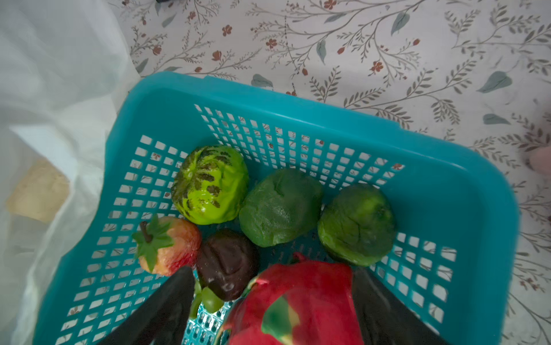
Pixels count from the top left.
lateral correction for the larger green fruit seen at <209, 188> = Left 2 in
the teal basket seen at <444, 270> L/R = Right
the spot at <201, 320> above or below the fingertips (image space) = Below
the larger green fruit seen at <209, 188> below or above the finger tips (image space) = Above
